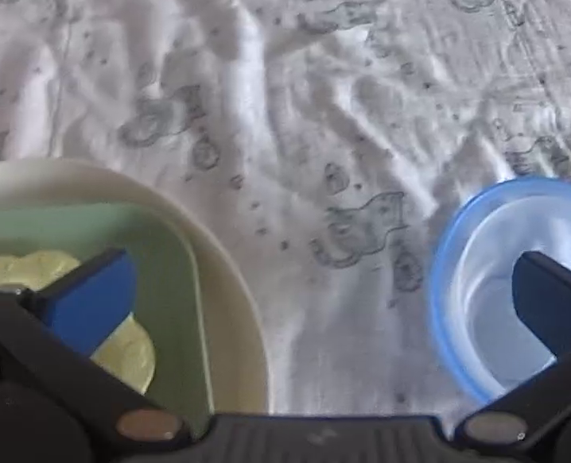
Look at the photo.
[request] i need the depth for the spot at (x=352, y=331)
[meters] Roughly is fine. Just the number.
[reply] 0.24
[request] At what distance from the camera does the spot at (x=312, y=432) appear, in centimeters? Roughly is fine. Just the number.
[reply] 7
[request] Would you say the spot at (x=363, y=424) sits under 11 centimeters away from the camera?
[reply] Yes.
